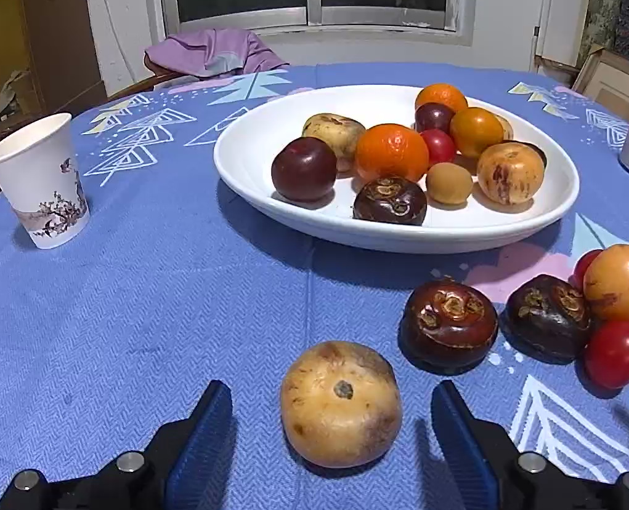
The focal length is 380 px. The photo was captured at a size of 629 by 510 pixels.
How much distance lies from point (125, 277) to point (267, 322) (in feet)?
0.31

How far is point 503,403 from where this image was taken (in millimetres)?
133

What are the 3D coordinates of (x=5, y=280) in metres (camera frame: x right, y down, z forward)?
(-0.223, 0.011, 0.205)

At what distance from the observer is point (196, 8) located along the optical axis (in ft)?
3.93

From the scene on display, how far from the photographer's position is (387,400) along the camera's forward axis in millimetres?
114

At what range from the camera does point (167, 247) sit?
0.722ft

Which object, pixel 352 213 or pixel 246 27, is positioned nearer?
pixel 352 213

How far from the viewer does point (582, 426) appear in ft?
0.39

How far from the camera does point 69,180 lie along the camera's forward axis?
22.4 cm

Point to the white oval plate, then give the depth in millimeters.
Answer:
(262,147), 288 millimeters

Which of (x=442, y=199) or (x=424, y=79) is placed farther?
(x=424, y=79)

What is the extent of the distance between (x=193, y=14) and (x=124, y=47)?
29.8 cm

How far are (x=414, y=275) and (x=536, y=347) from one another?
0.07 meters

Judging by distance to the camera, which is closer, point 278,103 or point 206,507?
point 206,507

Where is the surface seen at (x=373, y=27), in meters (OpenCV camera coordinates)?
(0.203, -0.845, 1.208)

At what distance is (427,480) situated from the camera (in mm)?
113

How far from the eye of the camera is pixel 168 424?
0.09m

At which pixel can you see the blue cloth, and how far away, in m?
[121,319], 0.177 m

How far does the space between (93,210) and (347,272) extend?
0.698ft

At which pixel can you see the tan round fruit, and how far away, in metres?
[340, 403], 0.111 metres
